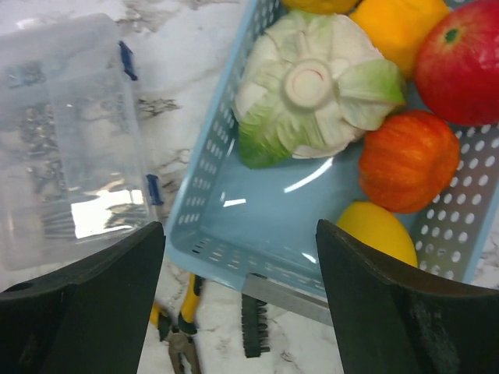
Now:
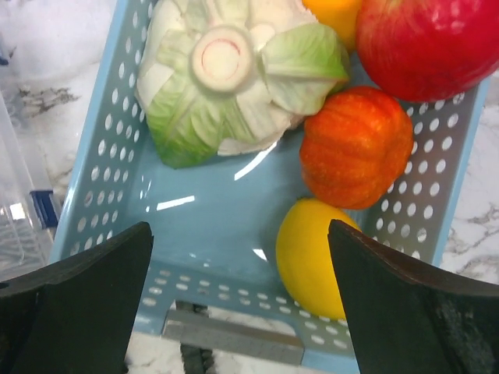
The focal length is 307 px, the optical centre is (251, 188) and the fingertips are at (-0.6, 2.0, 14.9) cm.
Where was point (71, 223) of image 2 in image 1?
[183, 199]
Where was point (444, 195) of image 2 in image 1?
[485, 204]
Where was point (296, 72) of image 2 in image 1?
[364, 96]
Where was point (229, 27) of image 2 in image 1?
[315, 60]
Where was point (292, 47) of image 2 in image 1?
[362, 77]
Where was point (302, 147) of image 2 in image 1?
[361, 157]
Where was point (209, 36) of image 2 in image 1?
[300, 66]
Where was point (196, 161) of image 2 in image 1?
[273, 162]
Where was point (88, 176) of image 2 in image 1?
[199, 165]
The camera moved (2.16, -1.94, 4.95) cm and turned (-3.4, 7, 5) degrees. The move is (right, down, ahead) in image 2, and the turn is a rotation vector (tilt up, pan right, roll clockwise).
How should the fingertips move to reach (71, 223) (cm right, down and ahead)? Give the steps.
Match in image 1: (183, 199)
Lens distortion: small
Without the rotation = (183, 199) rotated by (3.4, -7, -5) degrees = (143, 189)
Disparity in x = 143 - 71 = 72 px
Pixels from centre = 143 - 251 = -108 px
Depth = (focal length * move right - pixels from centre * move ahead) / disparity = (307 * 2.16 - (-108) * 4.95) / 72 = (663.12 - (-534.6)) / 72 = 1197.72 / 72 = 16.6 cm
Right of the camera = (x - centre x) * depth / focal length = (71 - 251) * 16.6 / 307 = -9.7 cm
Down from the camera = (y - centre y) * depth / focal length = (223 - 188) * 16.6 / 307 = 1.9 cm
Offset = (right, down, depth) - fingertips = (-9.7, 1.9, 16.6) - (-0.6, 2.0, 14.9) = (-9.1, -0.1, 1.7) cm
Between the fingers? no
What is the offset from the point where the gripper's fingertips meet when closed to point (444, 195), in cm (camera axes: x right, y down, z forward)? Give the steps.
Match in image 1: (485, 204)
Lens distortion: small
Without the rotation = (485, 204) rotated by (3.4, -7, -5) degrees = (430, 168)
Disparity in y = 168 - 195 = -27 px
Pixels from centre = 168 - 188 = -20 px
Depth = (focal length * move down - pixels from centre * move ahead) / disparity = (307 * (-1.94) - (-20) * 4.95) / (-27) = (-595.58 - (-99)) / (-27) = -496.58 / (-27) = 18.4 cm
Right of the camera = (x - centre x) * depth / focal length = (444 - 251) * 18.4 / 307 = 11.6 cm
Down from the camera = (y - centre y) * depth / focal length = (195 - 188) * 18.4 / 307 = 0.4 cm
Offset = (right, down, depth) - fingertips = (11.6, 0.4, 18.4) - (-0.6, 2.0, 14.9) = (12.2, -1.6, 3.5) cm
Between the fingers? no
